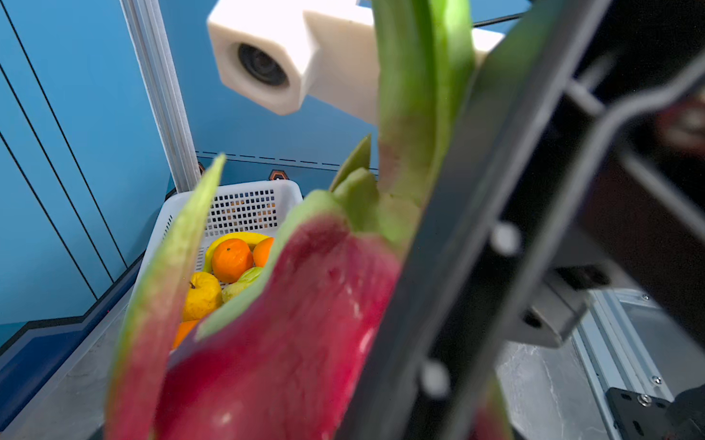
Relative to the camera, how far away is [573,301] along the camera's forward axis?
4.11 inches

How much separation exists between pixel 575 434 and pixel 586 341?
144 mm

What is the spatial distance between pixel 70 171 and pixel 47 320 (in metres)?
0.211

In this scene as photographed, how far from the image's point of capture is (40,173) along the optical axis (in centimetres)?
38.6

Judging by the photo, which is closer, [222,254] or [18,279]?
[18,279]

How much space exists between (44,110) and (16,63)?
6.0 cm

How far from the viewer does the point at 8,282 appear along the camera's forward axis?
0.368 meters

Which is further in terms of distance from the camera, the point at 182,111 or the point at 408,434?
the point at 182,111

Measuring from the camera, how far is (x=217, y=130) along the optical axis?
24.18 inches

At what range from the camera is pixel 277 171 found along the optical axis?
0.646 meters

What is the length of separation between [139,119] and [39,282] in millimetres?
297

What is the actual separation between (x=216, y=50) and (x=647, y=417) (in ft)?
1.954

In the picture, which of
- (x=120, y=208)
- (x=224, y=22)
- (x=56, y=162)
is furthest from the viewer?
(x=120, y=208)

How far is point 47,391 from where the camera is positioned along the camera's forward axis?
0.419m

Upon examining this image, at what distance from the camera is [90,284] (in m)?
0.491

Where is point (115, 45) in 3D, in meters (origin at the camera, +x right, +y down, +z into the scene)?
(-0.393, -0.270, 0.468)

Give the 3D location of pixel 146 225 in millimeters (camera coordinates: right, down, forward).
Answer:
(-418, 10, 599)

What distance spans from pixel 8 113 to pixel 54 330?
30.3 centimetres

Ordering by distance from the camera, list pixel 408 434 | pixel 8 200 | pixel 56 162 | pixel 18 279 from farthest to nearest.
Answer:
1. pixel 56 162
2. pixel 18 279
3. pixel 8 200
4. pixel 408 434

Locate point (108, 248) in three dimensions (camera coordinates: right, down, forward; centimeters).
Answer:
(-43.1, 4.8, 51.6)

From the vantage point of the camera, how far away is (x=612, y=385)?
493 millimetres

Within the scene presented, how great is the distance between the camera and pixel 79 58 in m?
0.413

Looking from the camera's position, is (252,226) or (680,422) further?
(252,226)
